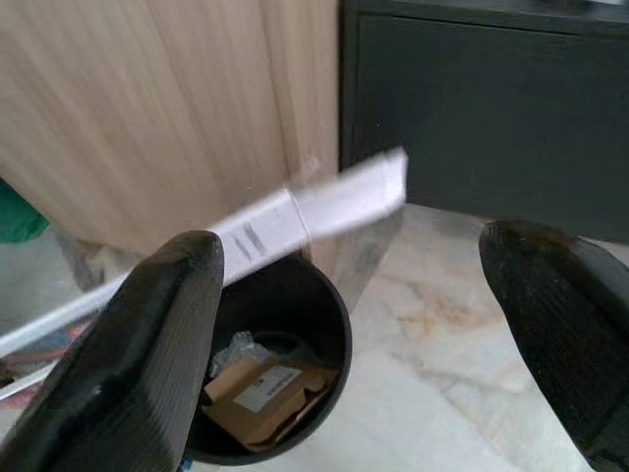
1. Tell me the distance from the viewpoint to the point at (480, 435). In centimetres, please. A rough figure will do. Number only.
69
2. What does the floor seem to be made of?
Marble or marble-look tile
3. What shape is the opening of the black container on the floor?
The opening is round.
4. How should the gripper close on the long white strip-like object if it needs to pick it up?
Gently, across its narrow width
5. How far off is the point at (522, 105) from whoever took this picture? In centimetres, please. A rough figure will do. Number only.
48
